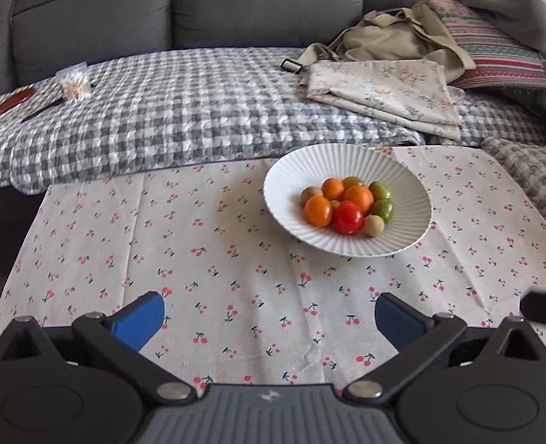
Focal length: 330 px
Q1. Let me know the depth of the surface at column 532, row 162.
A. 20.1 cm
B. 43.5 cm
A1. B

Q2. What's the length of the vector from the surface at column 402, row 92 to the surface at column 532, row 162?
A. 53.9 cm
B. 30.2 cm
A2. B

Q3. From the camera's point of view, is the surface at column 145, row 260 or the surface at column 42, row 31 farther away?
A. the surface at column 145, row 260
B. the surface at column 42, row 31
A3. B

